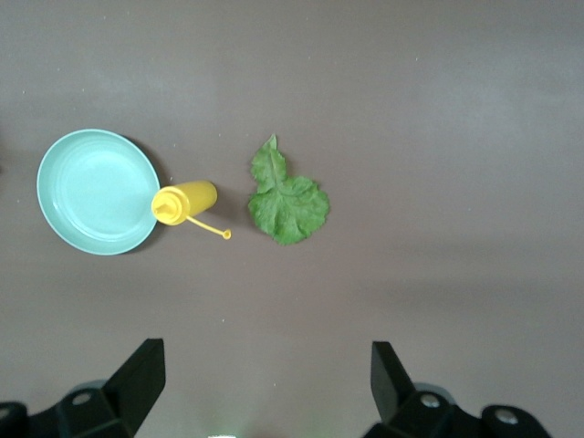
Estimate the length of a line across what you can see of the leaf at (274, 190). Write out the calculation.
Physical size ~ 14.2 cm
Edge pixels: (252, 165), (311, 232)
Apparent size = sqrt((311 - 252)**2 + (232 - 165)**2) = 89 px
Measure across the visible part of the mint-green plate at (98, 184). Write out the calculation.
Physical size ~ 19.7 cm
Edge pixels: (91, 252), (103, 131)
Apparent size = sqrt((103 - 91)**2 + (252 - 131)**2) = 122 px
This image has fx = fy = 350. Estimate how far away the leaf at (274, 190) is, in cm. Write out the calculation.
Depth = focal length * physical size / apparent size = 350 * 14.2 / 89 = 55.8 cm
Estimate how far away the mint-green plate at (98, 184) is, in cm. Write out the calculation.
Depth = focal length * physical size / apparent size = 350 * 19.7 / 122 = 56.5 cm
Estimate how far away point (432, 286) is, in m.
0.585
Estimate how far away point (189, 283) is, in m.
0.602
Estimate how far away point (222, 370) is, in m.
0.632
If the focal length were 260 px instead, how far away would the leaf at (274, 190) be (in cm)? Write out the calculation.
Depth = focal length * physical size / apparent size = 260 * 14.2 / 89 = 41.5 cm
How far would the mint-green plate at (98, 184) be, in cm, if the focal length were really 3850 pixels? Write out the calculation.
Depth = focal length * physical size / apparent size = 3850 * 19.7 / 122 = 621.7 cm
